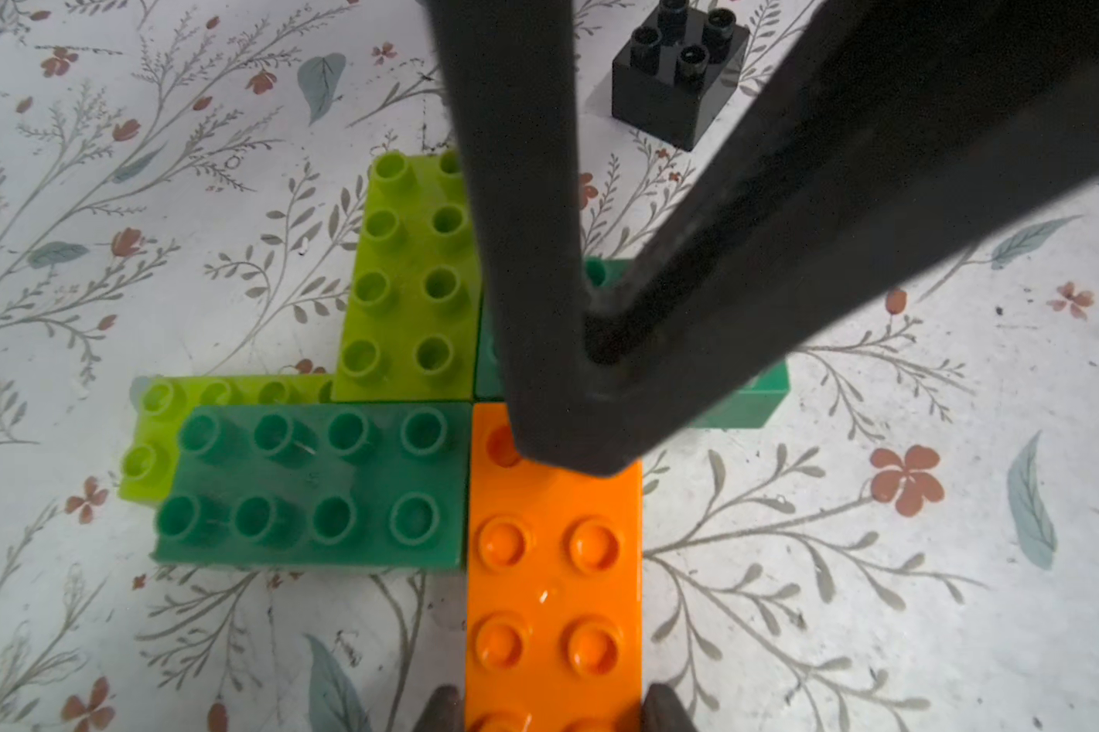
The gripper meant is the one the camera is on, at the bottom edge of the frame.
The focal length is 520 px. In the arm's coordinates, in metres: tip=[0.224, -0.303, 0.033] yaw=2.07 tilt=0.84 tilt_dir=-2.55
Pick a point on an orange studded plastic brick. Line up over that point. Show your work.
Orange studded plastic brick: at (551, 599)
Spot straight below the gripper: (561, 710)
Gap right in the image ~ 0.001 m
Gap up in the image ~ 0.018 m
Image right, in the arm's axes = (cos(yaw), sin(yaw)) = (cos(2.07), sin(2.07)) = (-0.479, 0.878)
Image up, in the arm's axes = (-sin(yaw), cos(yaw)) = (-0.878, -0.479)
Move = gap right * image right + gap up * image up = 0.001 * (-0.479, 0.878) + 0.018 * (-0.878, -0.479) = (-0.016, -0.008) m
Goal = tip + move = (0.224, -0.303) + (-0.016, -0.008) = (0.208, -0.311) m
Length of the move = sqrt((-0.016)**2 + (-0.008)**2) = 0.018 m
Already lined up (within 0.02 m)? 0.018 < 0.02, so yes
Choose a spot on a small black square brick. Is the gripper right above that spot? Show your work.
Small black square brick: at (677, 80)
Spot straight below the gripper: (561, 710)
Gap right in the image ~ 0.035 m
Gap up in the image ~ 0.150 m
Image right, in the arm's axes = (cos(yaw), sin(yaw)) = (cos(2.07), sin(2.07)) = (-0.479, 0.878)
Image up, in the arm's axes = (-sin(yaw), cos(yaw)) = (-0.878, -0.479)
Move = gap right * image right + gap up * image up = 0.035 * (-0.479, 0.878) + 0.150 * (-0.878, -0.479) = (-0.148, -0.041) m
Goal = tip + move = (0.224, -0.303) + (-0.148, -0.041) = (0.076, -0.344) m
Length of the move = sqrt((-0.148)**2 + (-0.041)**2) = 0.154 m
Lined up (within 0.02 m)? 0.154 >= 0.02, so no
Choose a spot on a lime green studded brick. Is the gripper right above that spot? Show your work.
Lime green studded brick: at (411, 280)
Spot straight below the gripper: (561, 710)
Gap right in the image ~ -0.029 m
Gap up in the image ~ 0.077 m
Image right, in the arm's axes = (cos(yaw), sin(yaw)) = (cos(2.07), sin(2.07)) = (-0.479, 0.878)
Image up, in the arm's axes = (-sin(yaw), cos(yaw)) = (-0.878, -0.479)
Move = gap right * image right + gap up * image up = -0.029 * (-0.479, 0.878) + 0.077 * (-0.878, -0.479) = (-0.054, -0.062) m
Goal = tip + move = (0.224, -0.303) + (-0.054, -0.062) = (0.170, -0.365) m
Length of the move = sqrt((-0.054)**2 + (-0.062)**2) = 0.082 m
Lined up (within 0.02 m)? 0.082 >= 0.02, so no
